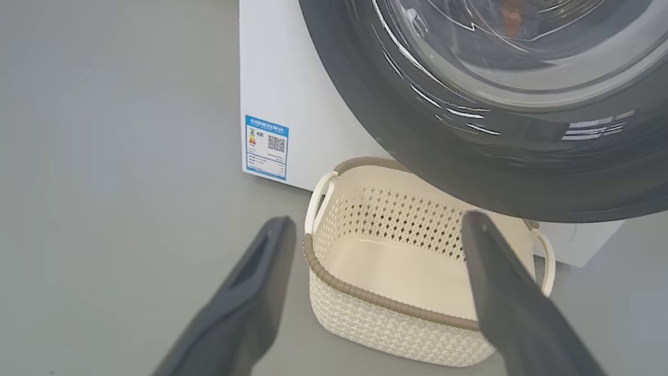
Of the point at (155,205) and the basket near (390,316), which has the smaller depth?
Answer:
The basket near (390,316).
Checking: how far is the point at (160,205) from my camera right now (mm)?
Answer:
619 millimeters.
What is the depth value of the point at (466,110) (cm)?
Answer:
43.0 centimeters.
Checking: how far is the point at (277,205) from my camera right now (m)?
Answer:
0.645 meters.
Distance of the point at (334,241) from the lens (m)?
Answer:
0.600 meters.
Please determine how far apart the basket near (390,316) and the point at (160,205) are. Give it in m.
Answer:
0.368 meters.
